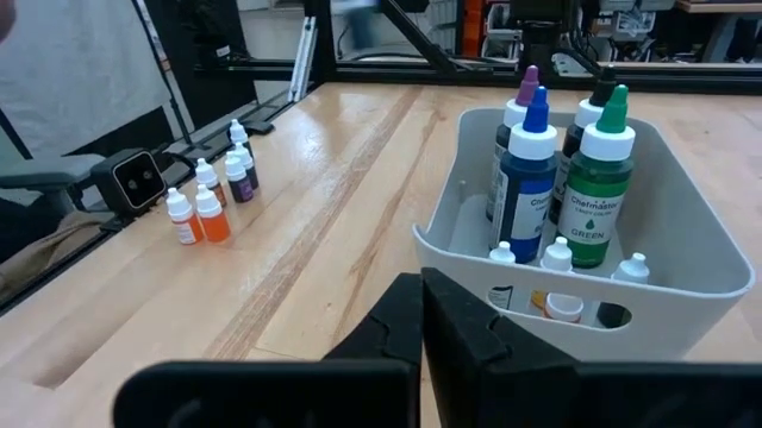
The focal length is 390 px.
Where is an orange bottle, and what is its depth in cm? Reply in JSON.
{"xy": [207, 203], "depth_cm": 30.7}
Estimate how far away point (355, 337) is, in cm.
6.7
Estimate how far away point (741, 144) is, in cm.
42.0
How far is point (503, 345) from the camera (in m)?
0.064
